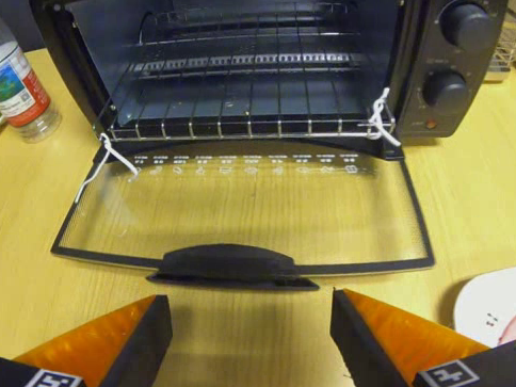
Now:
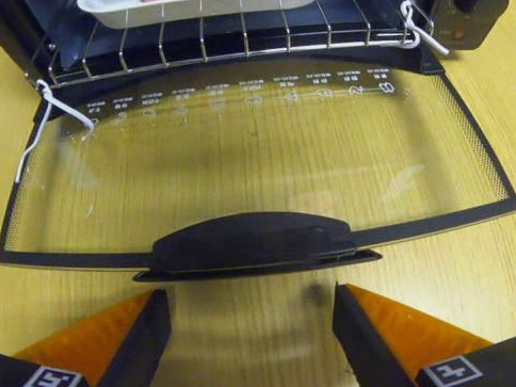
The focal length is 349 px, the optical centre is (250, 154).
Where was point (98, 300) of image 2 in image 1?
[116, 296]
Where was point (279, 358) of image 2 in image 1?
[237, 356]
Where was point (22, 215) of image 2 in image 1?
[74, 227]
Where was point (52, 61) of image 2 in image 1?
[113, 119]
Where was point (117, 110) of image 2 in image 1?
[155, 164]
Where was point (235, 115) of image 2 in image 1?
[240, 179]
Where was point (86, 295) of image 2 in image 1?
[105, 296]
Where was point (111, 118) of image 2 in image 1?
[150, 169]
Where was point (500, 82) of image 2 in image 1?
[471, 165]
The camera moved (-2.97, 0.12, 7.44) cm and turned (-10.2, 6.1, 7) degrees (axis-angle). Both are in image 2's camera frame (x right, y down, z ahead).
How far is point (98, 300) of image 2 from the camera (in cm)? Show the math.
Match in image 1: (116, 296)
Lens distortion: too large to triangulate
Depth ~ 17.1 cm
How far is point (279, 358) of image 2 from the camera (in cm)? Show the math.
Match in image 1: (237, 356)
Lens distortion: too large to triangulate
Depth ~ 15.0 cm
